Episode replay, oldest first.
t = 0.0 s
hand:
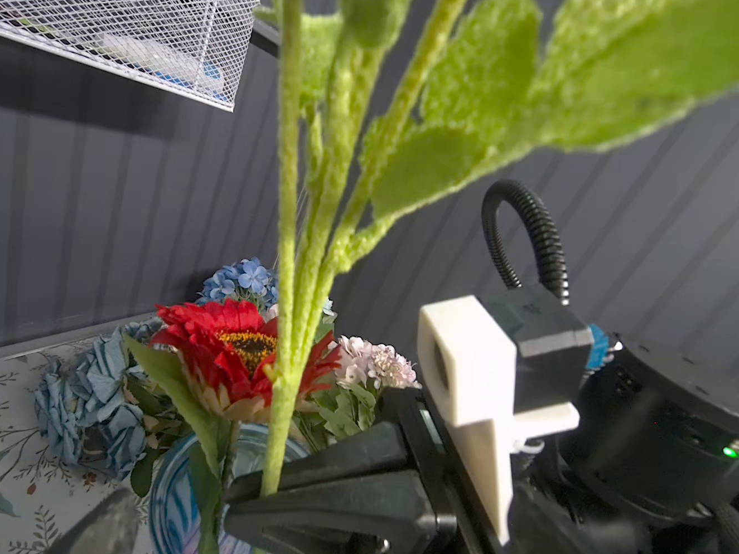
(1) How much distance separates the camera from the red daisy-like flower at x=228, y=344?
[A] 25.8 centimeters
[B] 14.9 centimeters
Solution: B
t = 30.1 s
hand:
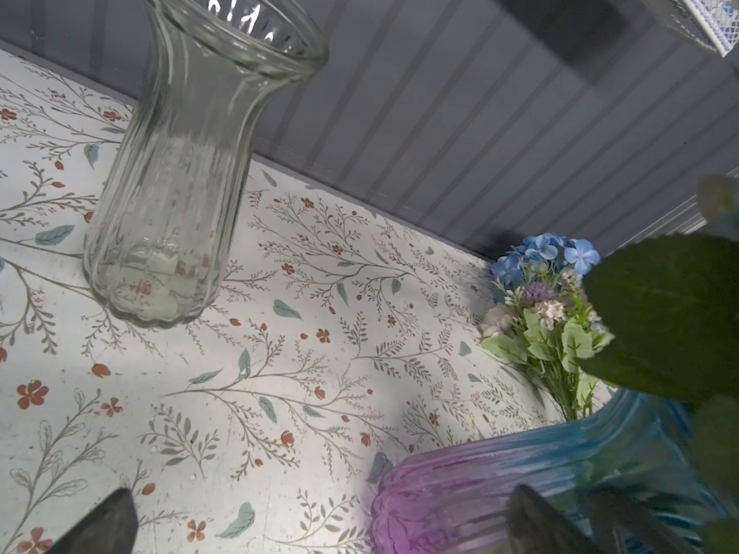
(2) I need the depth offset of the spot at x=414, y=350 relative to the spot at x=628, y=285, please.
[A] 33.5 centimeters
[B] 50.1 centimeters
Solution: A
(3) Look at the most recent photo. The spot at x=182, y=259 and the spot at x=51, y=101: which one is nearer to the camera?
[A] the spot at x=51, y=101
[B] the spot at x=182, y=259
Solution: B
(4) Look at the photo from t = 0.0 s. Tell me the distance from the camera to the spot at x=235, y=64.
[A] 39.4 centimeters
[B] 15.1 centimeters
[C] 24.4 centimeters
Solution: A
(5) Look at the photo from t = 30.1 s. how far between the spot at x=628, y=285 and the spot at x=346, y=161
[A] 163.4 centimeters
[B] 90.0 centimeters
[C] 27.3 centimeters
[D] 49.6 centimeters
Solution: D
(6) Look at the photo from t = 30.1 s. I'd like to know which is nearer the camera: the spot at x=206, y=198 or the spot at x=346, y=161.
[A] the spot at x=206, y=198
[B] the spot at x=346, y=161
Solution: A
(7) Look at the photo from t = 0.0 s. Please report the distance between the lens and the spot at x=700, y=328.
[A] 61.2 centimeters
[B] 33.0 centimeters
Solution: A
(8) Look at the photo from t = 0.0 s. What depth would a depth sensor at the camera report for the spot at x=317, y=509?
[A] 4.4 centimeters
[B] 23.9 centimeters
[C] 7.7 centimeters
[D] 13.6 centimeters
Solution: D
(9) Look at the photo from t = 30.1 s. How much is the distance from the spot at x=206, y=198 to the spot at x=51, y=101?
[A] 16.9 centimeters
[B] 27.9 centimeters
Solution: B
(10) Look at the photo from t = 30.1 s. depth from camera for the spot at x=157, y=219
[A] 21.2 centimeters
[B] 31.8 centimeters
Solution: A
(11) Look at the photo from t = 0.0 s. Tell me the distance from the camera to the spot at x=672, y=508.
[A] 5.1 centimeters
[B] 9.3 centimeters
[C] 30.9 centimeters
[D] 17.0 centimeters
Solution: D
